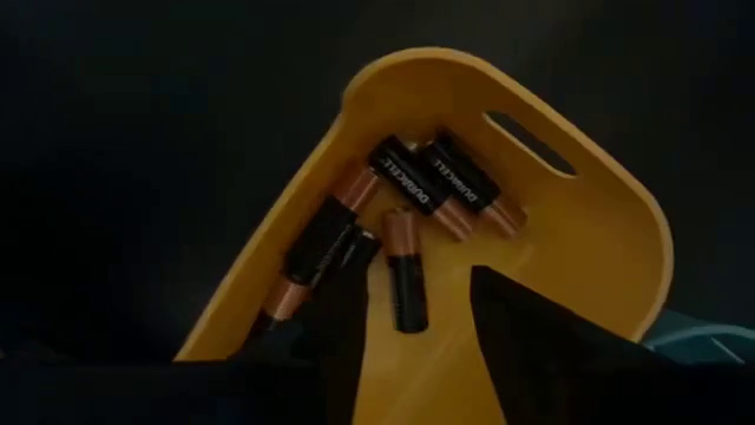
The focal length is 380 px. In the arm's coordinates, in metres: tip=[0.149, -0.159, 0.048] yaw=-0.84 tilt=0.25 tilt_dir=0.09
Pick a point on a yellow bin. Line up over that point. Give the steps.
Yellow bin: at (566, 254)
Spot straight below the gripper: (390, 248)
Gap right in the image: about 0.063 m
Gap up in the image: about 0.000 m
Image right, in the arm's axes = (cos(yaw), sin(yaw)) = (cos(-0.84), sin(-0.84)) = (0.667, -0.745)
Image up, in the arm's axes = (-sin(yaw), cos(yaw)) = (0.745, 0.667)
Move = gap right * image right + gap up * image up = 0.063 * (0.667, -0.745) + 0.000 * (0.745, 0.667) = (0.042, -0.047) m
Goal = tip + move = (0.149, -0.159) + (0.042, -0.047) = (0.191, -0.206) m
Length of the move = sqrt(0.042^2 + (-0.047)^2) = 0.063 m
Already lined up (within 0.02 m)? 0.063 >= 0.02, so no
